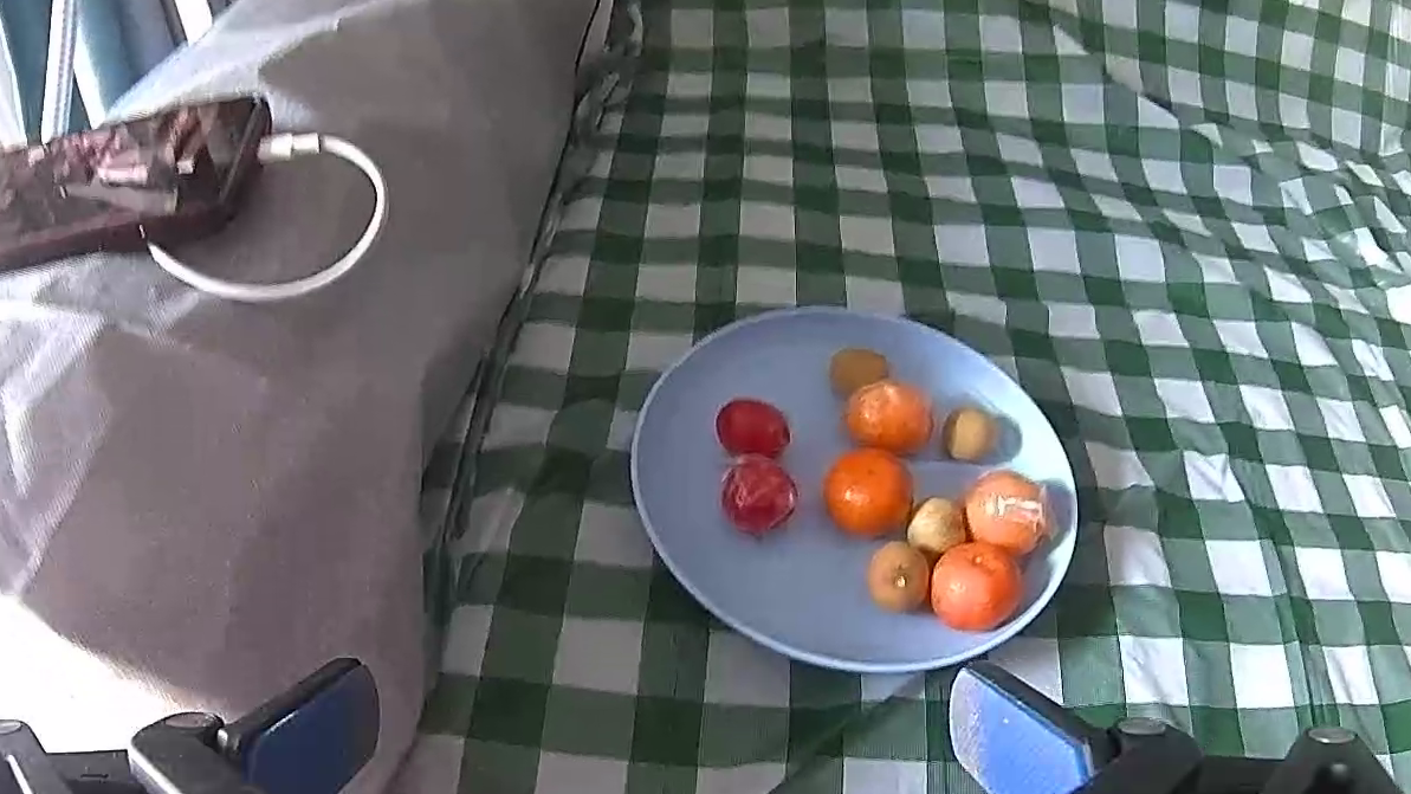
**Question:** Any idea how wide the small red fruit located at <757, 491> is? Report lengths in centimeters. Return JSON.
**Answer:** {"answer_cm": 3.0}

**Question:** Which sits closer to the camera, the phone located at <166, 176> or the blue plate, in this frame? Return JSON.
**Answer:** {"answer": "phone"}

**Question:** What's the straight distance from the blue plate located at <790, 587> over to the small red fruit located at <757, 491>? Report lengths in centimeters. Return JSON.
**Answer:** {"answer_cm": 4.1}

